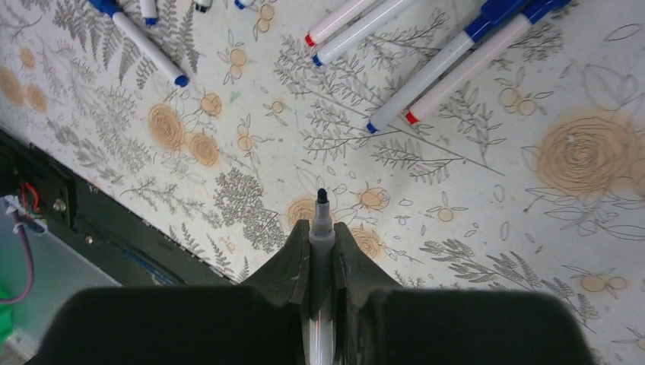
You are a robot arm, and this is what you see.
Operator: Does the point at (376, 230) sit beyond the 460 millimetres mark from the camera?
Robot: No
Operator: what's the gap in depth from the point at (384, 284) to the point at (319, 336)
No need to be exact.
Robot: About 26 millimetres
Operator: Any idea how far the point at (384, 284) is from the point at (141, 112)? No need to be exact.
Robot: About 278 millimetres
